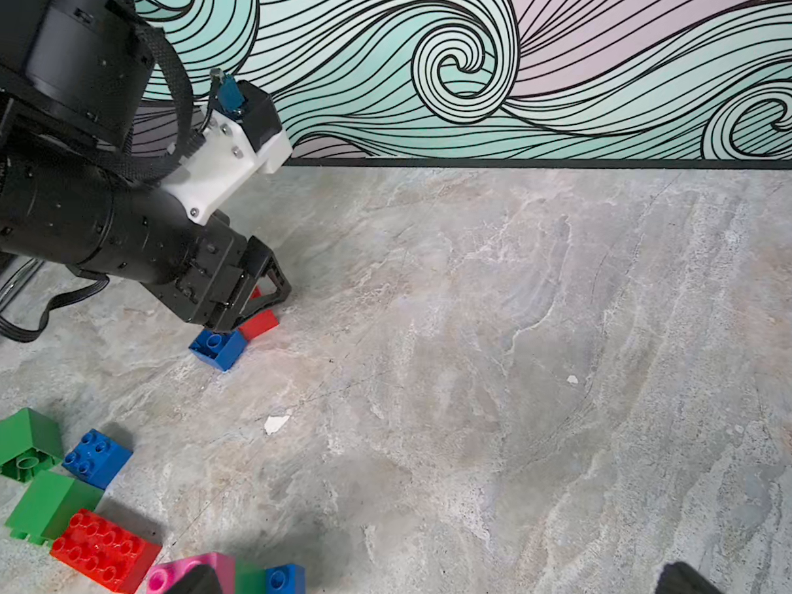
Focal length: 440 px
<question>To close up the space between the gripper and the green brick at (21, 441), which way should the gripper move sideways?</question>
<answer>left</answer>
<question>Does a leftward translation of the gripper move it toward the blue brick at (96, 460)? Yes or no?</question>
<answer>Yes.</answer>
